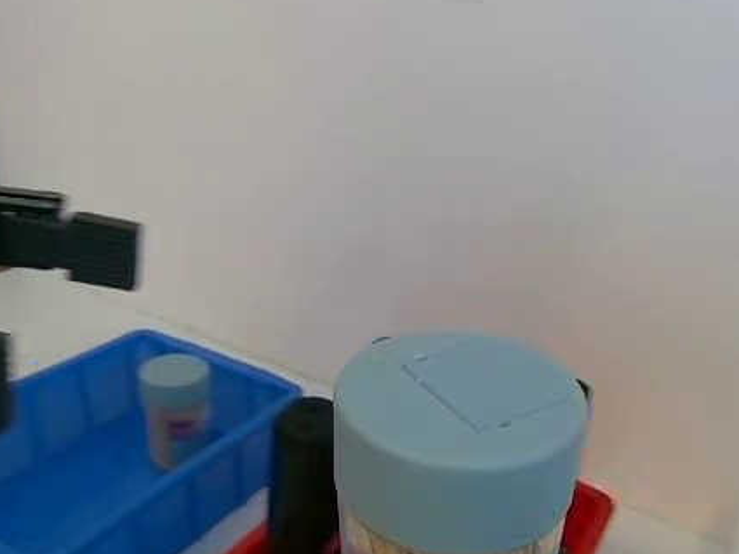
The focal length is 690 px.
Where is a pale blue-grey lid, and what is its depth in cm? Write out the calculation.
Position in the image: (459, 426)
Edges: (334, 445), (581, 445)
Apparent size = 581 - 334 = 247 px
Actual size: about 4.3 cm
Depth = focal length * actual size / apparent size = 690 * 4.3 / 247 = 12.0 cm
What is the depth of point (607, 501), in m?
0.45
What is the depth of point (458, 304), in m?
0.56
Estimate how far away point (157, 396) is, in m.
0.50
